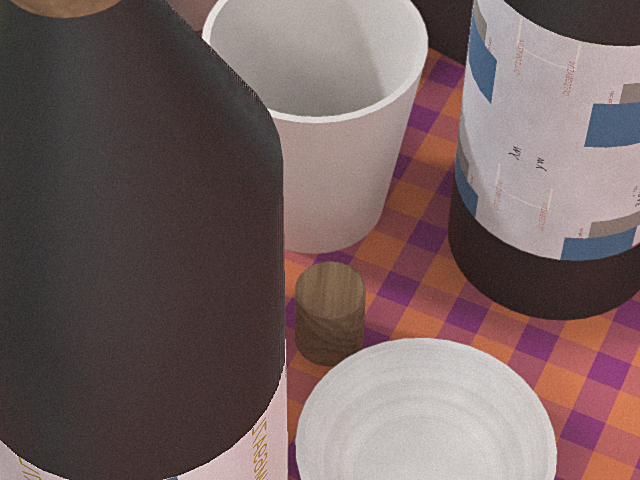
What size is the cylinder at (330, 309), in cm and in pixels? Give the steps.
True size ≈ 4.1 cm
Endpoints: (330, 262), (330, 365)
Size in the image = 365 − 262 = 103 px
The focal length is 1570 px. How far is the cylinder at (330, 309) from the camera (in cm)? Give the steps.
Distance from the camera = focal length × true size / size in the image = 1570 × 4.1 / 103 = 62.5 cm
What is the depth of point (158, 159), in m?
0.341
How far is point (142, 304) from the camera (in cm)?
35.1
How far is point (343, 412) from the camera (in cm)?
59.3
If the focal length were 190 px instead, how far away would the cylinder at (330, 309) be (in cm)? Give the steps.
Distance from the camera = focal length × true size / size in the image = 190 × 4.1 / 103 = 7.6 cm
